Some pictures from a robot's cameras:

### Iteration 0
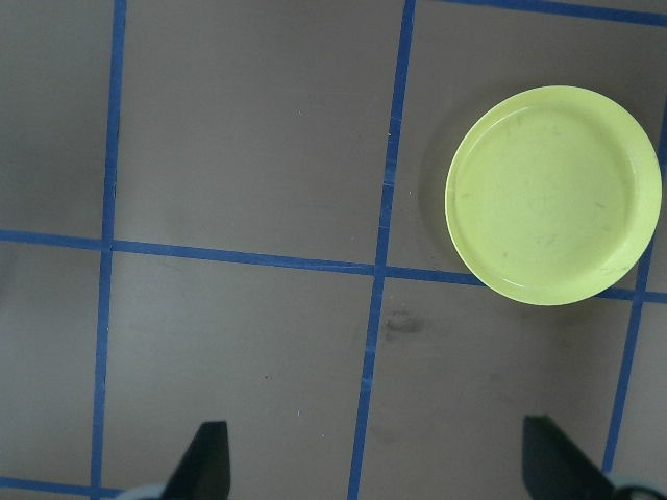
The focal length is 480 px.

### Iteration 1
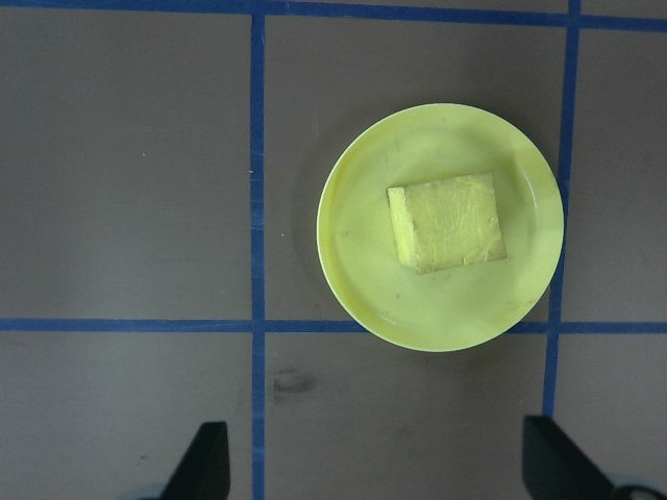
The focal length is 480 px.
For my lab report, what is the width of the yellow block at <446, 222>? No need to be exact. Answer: 8 cm.
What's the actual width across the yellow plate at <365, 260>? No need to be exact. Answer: 19 cm.
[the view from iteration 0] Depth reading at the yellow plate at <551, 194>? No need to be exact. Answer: 42 cm.
